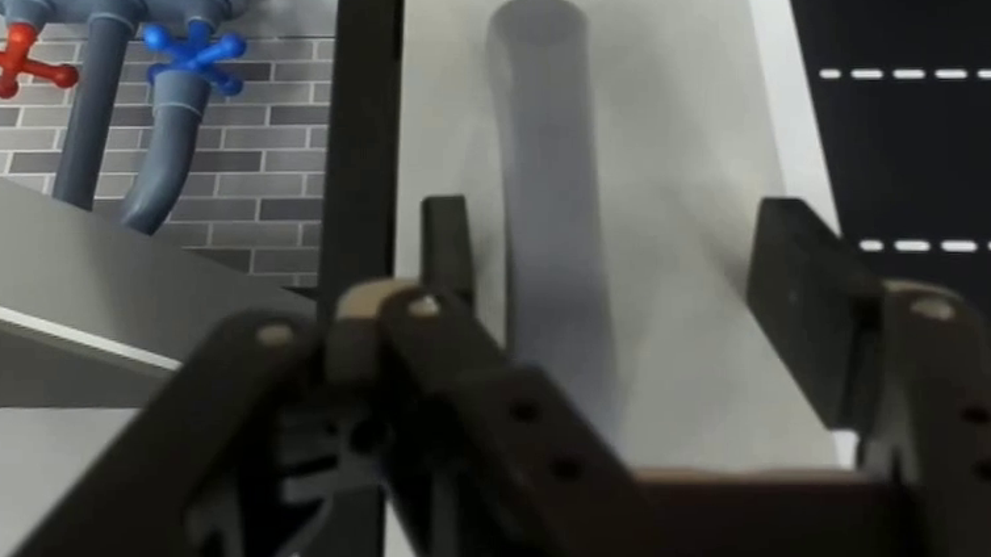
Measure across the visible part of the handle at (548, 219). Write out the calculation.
Real span ≈ 1.5 cm
Edges: (504, 224), (600, 215)
Span in pixels = sqrt((600 - 504)^2 + (224 - 215)^2) = 96 px
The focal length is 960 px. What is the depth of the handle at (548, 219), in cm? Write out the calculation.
Distance from the camera = focal length * real span / span in pixels = 960 * 1.5 / 96 = 15.0 cm
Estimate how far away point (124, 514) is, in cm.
8.8
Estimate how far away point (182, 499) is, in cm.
9.0
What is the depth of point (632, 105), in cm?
19.2
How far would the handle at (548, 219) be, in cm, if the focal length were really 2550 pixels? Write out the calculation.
Distance from the camera = focal length * real span / span in pixels = 2550 * 1.5 / 96 = 39.8 cm
